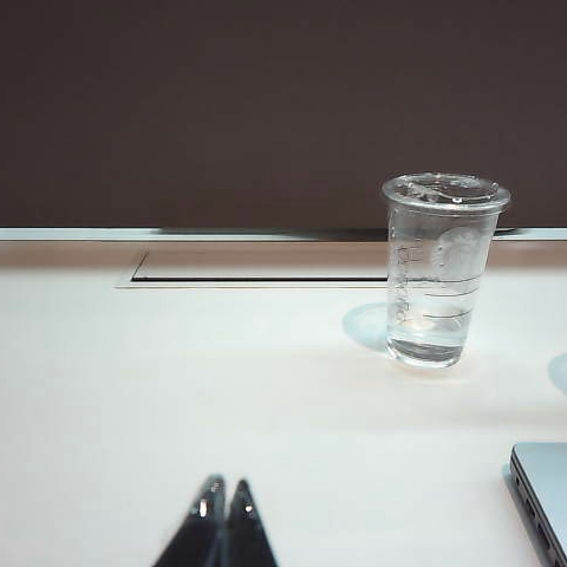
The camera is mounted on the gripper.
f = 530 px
fingertip distance (the cup @ [443, 213]): 34.3 centimeters
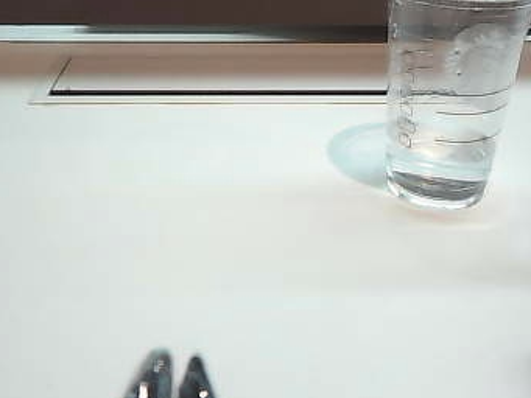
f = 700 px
fingertip distance (the cup @ [460, 5]): 34.3 centimeters
